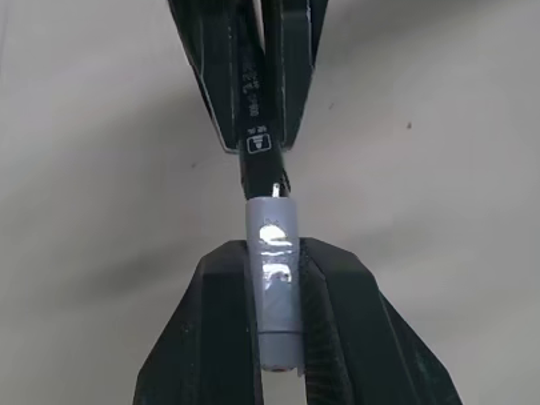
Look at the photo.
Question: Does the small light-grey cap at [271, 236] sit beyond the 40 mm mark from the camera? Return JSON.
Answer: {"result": true}

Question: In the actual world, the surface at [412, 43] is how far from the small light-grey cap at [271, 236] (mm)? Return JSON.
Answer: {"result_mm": 173}

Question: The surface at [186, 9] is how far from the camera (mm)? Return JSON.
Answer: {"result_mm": 108}

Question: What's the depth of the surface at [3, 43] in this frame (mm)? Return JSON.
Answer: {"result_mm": 354}

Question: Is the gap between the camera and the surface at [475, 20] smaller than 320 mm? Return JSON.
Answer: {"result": true}

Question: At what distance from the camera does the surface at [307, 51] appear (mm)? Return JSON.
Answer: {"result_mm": 112}

